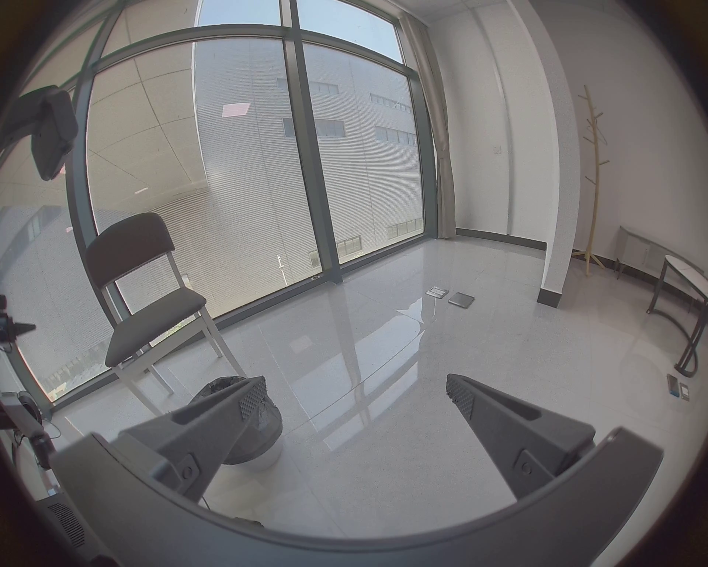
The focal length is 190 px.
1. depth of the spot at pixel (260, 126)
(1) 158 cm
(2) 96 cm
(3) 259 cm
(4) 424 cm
(2) 96 cm
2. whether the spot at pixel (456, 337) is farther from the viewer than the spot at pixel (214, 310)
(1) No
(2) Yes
(1) No
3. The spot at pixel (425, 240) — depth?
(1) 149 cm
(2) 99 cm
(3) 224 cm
(3) 224 cm
